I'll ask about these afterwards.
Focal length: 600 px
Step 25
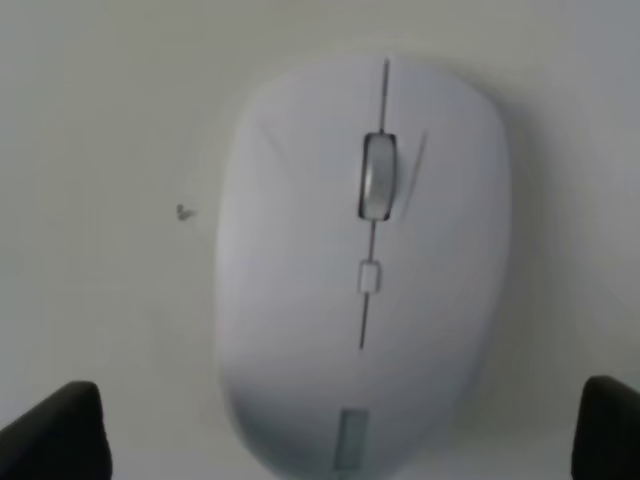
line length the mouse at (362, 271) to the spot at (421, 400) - 34 mm
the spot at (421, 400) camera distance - 136 mm
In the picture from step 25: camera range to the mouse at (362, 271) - 128 mm
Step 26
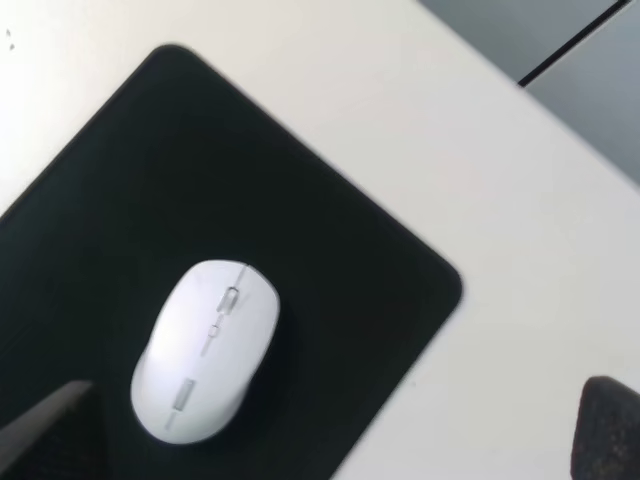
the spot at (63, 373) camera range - 340 mm
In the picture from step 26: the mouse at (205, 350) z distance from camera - 311 mm
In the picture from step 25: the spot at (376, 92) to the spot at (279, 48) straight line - 26 mm
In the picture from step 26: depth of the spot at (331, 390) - 360 mm
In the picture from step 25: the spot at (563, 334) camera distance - 170 mm
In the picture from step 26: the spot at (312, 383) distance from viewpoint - 359 mm
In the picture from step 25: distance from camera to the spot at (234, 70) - 138 mm
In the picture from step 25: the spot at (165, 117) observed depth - 140 mm
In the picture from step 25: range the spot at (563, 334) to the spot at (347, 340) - 74 mm
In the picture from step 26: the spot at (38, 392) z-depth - 337 mm
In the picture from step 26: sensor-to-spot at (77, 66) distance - 356 mm
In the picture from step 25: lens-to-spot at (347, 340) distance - 130 mm
